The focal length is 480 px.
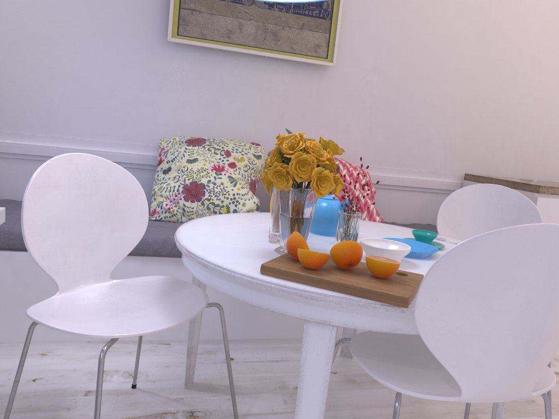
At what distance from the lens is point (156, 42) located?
2.64 m

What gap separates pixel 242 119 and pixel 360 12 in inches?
38.1

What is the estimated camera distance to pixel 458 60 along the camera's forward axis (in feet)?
10.3

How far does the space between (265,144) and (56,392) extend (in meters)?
1.74

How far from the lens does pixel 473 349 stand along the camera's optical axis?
3.25 ft

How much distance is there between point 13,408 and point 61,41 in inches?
71.5

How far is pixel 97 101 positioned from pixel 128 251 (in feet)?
4.47

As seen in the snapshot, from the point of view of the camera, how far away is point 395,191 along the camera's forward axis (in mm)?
3183

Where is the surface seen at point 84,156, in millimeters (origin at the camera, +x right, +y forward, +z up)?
(-586, 1453, 158)

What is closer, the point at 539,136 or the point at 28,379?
the point at 28,379

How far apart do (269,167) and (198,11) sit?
166 cm

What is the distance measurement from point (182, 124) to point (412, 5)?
1.60m

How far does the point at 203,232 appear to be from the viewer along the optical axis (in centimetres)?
153

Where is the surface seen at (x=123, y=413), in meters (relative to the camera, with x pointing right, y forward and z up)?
(-0.52, 1.60, -0.67)

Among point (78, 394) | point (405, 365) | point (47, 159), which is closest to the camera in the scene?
point (405, 365)

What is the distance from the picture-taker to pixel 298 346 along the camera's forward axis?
2.26 metres

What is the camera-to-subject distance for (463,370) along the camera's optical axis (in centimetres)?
101

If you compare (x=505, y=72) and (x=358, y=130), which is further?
(x=505, y=72)

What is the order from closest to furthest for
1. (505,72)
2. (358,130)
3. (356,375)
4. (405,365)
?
(405,365), (356,375), (358,130), (505,72)

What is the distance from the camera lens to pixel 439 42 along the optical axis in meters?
3.08

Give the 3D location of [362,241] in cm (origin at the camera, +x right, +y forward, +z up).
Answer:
(24, 140, -9)

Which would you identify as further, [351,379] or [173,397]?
[351,379]

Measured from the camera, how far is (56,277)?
1.37 m
